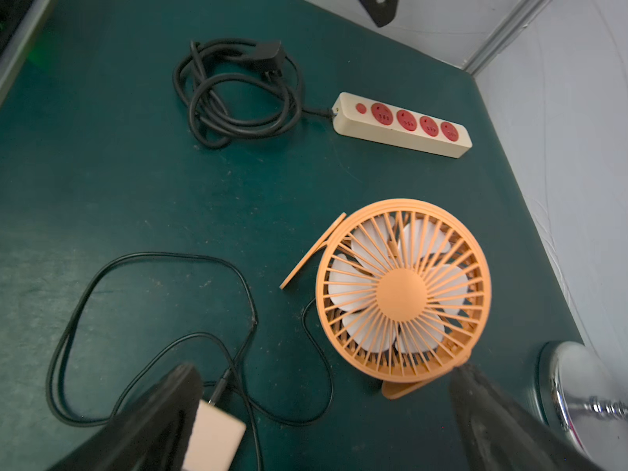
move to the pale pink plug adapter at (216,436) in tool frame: left: 7.2 cm / down: 11.1 cm / forward: 4.0 cm
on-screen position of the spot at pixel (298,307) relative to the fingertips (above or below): above
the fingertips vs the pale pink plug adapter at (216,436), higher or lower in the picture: higher
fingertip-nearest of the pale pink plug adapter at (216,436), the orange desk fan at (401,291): orange desk fan
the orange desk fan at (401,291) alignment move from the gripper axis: right: 5.8 cm / down: 3.4 cm
